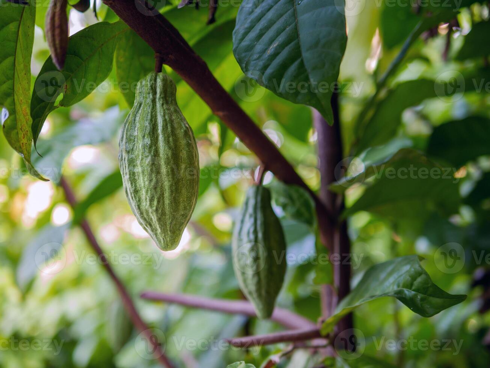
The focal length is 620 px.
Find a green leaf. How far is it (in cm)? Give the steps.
Pixel: (398, 287)
Edge pixels: (339, 303), (465, 295)
Apparent span = √((465 − 339)² + (303 − 295)²) = 126 px
Real span ≈ 11.9 cm
Depth = focal length × real span / apparent span = 620 × 11.9 / 126 = 58.6 cm
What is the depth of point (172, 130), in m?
0.520
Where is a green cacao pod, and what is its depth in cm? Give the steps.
Pixel: (159, 162)
Edge pixels: (153, 72), (167, 250)
Apparent span = √((167 − 153)² + (250 − 72)²) = 179 px
Real span ≈ 14.9 cm
Depth = focal length × real span / apparent span = 620 × 14.9 / 179 = 51.6 cm
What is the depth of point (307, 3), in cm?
50.9
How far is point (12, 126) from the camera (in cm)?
53.7
